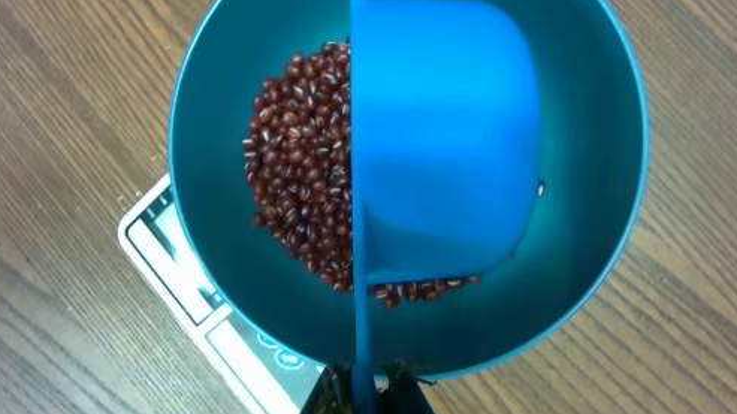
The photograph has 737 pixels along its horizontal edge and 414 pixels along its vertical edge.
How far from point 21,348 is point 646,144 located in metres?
0.347

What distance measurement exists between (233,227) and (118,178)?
130 mm

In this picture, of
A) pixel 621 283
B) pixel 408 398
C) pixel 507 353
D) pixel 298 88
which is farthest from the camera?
pixel 621 283

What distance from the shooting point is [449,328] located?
7.80 inches

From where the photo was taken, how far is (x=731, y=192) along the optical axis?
252mm

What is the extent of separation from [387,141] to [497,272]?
0.124m

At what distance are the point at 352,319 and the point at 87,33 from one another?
23.8 centimetres

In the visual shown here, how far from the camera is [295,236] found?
0.218 meters

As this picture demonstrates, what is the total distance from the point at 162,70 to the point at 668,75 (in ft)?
0.937

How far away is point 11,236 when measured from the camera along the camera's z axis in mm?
297

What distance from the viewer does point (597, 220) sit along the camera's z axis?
0.579 ft

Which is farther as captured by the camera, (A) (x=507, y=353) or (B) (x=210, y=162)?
(B) (x=210, y=162)

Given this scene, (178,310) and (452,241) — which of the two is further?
(178,310)

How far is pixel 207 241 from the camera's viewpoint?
7.22 inches

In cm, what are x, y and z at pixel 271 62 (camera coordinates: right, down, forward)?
(-4.3, -6.5, 21.8)

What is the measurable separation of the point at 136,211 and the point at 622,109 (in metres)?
0.244

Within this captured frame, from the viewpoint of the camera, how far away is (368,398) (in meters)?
0.076

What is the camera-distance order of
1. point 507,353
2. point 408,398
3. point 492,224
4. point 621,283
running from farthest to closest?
1. point 621,283
2. point 507,353
3. point 492,224
4. point 408,398

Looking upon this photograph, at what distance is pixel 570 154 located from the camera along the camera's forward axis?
0.202 metres

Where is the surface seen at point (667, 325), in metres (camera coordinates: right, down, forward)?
(0.161, 0.064, 0.253)

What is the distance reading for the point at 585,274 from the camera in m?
0.168

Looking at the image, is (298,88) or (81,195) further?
(81,195)

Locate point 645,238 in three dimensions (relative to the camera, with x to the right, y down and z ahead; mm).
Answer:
(149, 17, 256)
